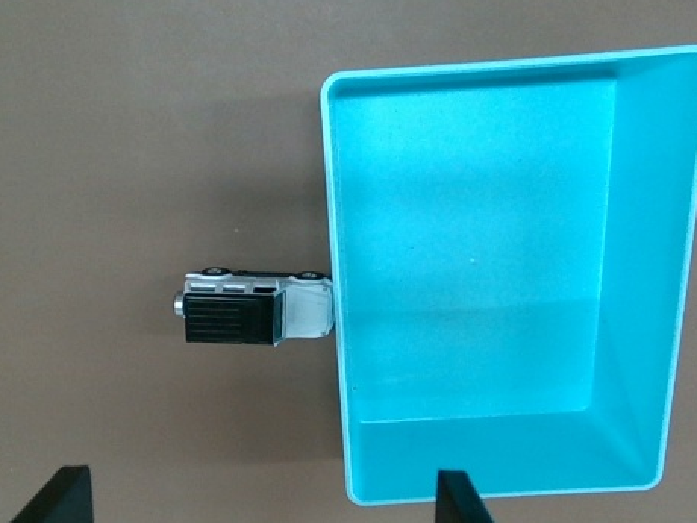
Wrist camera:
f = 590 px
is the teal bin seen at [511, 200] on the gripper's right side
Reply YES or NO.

YES.

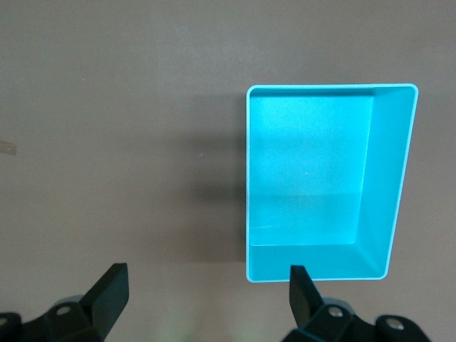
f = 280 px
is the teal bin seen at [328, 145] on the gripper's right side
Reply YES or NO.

YES.

